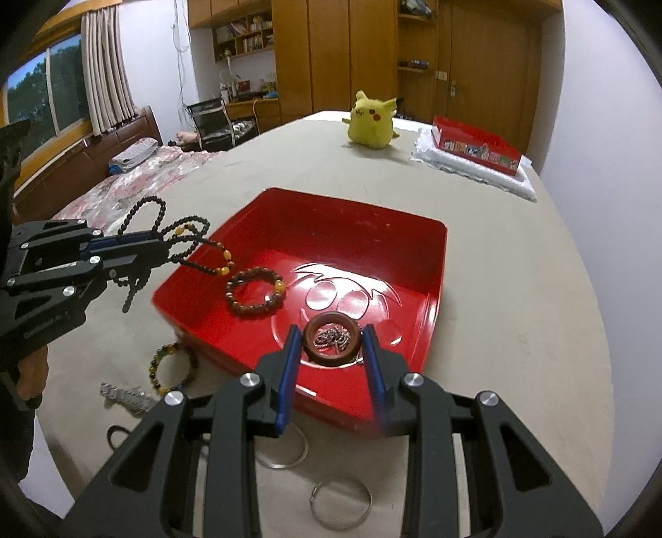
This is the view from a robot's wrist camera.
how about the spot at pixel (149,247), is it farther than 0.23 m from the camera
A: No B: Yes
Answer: A
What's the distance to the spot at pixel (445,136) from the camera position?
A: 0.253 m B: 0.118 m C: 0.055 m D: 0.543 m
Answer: D
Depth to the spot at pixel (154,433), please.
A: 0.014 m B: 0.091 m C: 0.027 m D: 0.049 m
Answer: D
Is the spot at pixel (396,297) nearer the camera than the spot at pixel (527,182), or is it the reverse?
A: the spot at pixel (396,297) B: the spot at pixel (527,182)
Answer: A
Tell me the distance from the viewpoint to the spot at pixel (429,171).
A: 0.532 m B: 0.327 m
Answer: A
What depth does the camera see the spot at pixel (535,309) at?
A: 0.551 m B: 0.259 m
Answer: B
